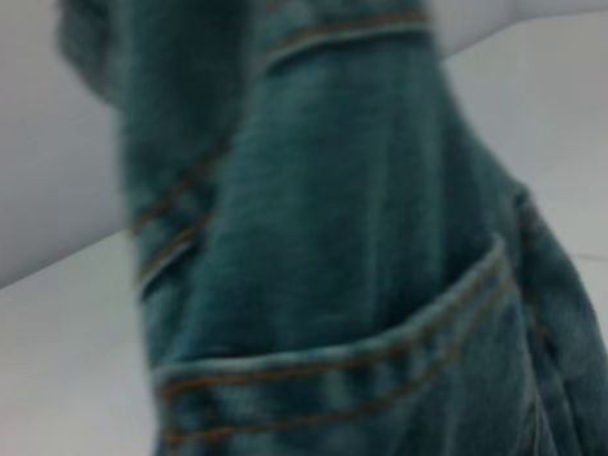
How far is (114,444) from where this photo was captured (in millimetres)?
379

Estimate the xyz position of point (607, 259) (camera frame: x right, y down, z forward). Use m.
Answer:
(0.159, 0.017, 0.422)

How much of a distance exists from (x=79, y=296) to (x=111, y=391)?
0.536ft

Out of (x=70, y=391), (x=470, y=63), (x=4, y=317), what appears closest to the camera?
(x=70, y=391)

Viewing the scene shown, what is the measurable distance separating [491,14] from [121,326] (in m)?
0.63

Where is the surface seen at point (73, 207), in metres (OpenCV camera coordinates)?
(-0.195, -0.018, 0.660)

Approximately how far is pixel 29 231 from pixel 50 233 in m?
0.02

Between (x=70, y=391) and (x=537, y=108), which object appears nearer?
(x=70, y=391)

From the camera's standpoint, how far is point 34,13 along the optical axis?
60.6cm

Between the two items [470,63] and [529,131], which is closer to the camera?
[529,131]

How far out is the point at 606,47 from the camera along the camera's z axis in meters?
0.82

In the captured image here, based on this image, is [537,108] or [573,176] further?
[537,108]

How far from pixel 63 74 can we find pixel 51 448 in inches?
13.40

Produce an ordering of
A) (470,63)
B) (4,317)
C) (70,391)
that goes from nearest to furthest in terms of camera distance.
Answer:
(70,391), (4,317), (470,63)

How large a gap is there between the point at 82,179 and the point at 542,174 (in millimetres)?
366

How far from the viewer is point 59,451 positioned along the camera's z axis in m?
0.39

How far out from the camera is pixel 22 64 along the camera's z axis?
608 millimetres

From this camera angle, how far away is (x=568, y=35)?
0.91m

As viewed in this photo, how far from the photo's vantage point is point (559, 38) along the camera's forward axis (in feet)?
3.01

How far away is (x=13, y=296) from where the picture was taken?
0.61m

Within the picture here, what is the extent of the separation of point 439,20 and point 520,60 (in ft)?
0.33

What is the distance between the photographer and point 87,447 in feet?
1.25

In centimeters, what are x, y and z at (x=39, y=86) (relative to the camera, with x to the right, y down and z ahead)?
(-20.8, -11.1, 61.9)
